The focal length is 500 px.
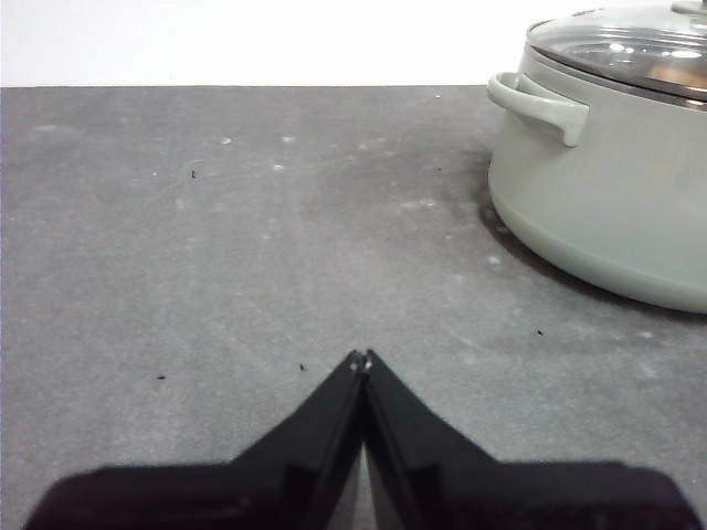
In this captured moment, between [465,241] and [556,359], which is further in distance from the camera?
[465,241]

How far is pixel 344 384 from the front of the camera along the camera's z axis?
108mm

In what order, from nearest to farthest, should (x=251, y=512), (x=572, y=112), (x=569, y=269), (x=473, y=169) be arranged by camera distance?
(x=251, y=512) < (x=572, y=112) < (x=569, y=269) < (x=473, y=169)

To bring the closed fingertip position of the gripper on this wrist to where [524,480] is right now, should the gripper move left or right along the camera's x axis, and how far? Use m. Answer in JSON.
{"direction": "right", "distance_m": 0.018}

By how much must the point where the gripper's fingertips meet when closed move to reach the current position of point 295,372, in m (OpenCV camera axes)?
(-0.036, 0.031, 0.136)

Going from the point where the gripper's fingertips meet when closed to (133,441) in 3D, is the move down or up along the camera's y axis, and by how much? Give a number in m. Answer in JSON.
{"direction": "down", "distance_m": 0.054}

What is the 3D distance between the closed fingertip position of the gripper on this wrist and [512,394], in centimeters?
16.0

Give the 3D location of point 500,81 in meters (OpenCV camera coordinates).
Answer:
(0.089, -0.118, 0.322)

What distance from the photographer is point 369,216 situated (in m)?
0.411

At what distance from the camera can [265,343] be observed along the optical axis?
286 millimetres

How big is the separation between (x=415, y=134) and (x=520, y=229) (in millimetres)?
253

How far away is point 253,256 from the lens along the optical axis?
355 millimetres

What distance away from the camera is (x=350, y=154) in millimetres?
515

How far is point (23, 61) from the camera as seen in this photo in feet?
2.032

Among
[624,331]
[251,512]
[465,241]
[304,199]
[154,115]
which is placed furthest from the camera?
[154,115]

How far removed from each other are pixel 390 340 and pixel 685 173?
18.1cm

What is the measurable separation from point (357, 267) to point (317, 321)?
0.063 meters

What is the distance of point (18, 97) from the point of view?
0.597m

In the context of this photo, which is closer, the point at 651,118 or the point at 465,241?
the point at 651,118

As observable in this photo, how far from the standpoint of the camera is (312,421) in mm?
92

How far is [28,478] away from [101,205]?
241mm

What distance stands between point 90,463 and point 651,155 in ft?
1.031

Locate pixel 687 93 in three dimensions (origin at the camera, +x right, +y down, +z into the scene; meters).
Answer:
(0.163, -0.087, 0.252)

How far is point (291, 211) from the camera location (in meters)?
0.410

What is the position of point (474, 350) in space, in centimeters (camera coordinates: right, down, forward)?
(6.5, 4.9, 29.0)

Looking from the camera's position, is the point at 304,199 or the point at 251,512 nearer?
the point at 251,512

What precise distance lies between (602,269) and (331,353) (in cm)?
17.7
